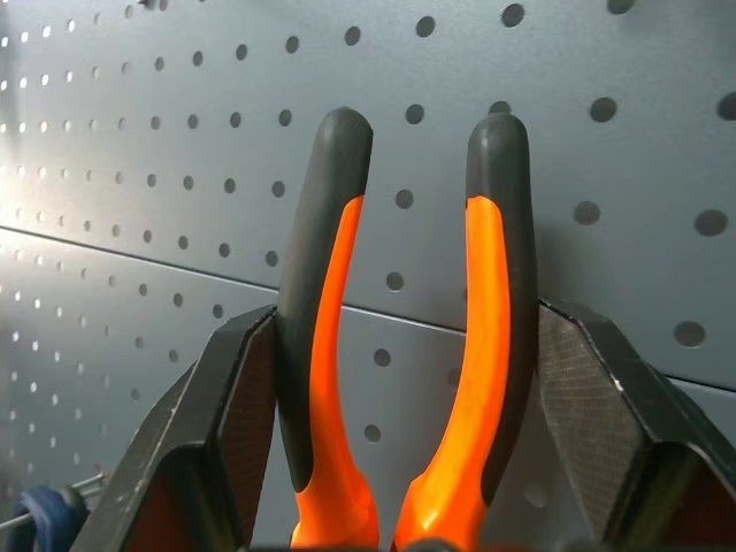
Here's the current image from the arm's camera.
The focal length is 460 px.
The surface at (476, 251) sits 9 centimetres from the camera.
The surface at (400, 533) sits 8 centimetres from the camera.
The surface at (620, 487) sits 6 centimetres from the camera.
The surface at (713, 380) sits 11 centimetres from the camera.
